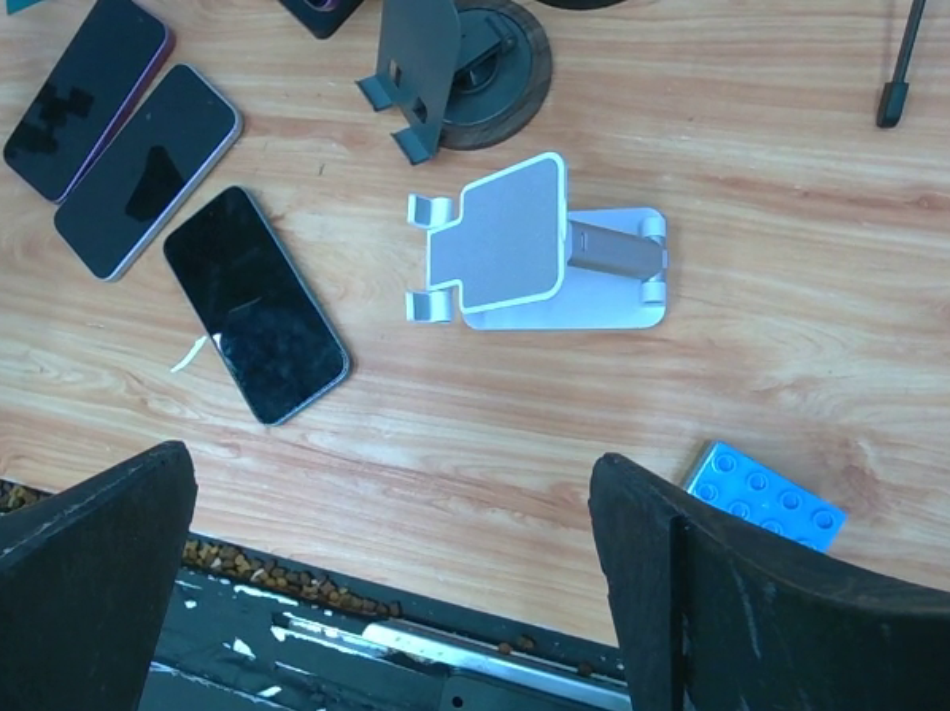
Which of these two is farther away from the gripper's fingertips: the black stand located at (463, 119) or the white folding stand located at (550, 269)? the black stand
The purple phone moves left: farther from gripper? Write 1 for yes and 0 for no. 1
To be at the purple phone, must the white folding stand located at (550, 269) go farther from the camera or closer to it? farther
